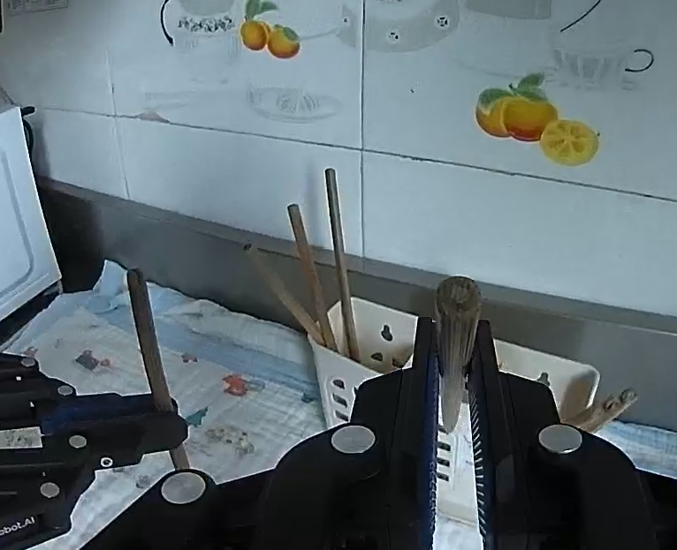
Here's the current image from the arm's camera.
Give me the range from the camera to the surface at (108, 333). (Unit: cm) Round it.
61
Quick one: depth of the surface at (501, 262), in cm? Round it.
46
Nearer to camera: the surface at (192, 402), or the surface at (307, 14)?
surface at (307, 14)
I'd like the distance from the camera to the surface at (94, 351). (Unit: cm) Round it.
58
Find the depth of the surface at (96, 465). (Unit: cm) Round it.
18
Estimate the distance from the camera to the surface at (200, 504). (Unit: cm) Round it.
7
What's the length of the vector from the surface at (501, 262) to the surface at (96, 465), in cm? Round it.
37
